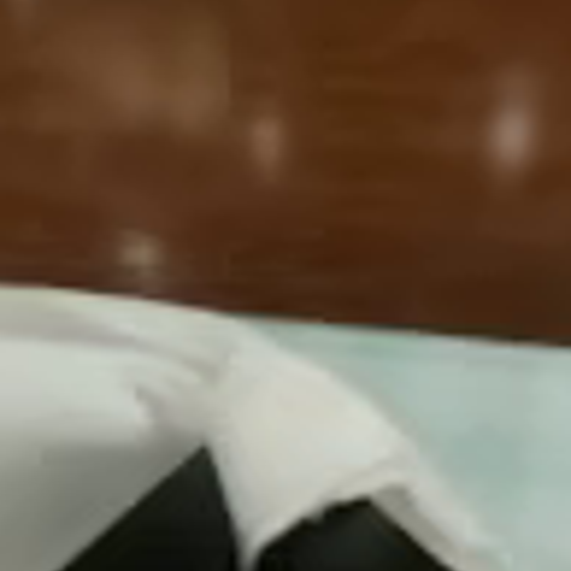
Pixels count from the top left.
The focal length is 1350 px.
As seen in the photo, which lies farther from the camera: pixel (203, 8) or pixel (403, 373)?
Answer: Pixel (203, 8)
Tell me how far it is between pixel (403, 373) and pixel (203, 8). I need it in feet.
Answer: 3.2 ft
Please compute the straight-line distance between pixel (462, 126) and pixel (556, 67). I need it in feet.
Answer: 0.5 ft
Let me know whether pixel (256, 179) is farther from the camera than 2 ft. True or false?
Answer: True
How much is the distance from pixel (114, 155) to pixel (226, 173) in feet?
Answer: 0.4 ft
Tell me the distance from the viewpoint to pixel (462, 126). I need it in feet.
Answer: 5.0 ft
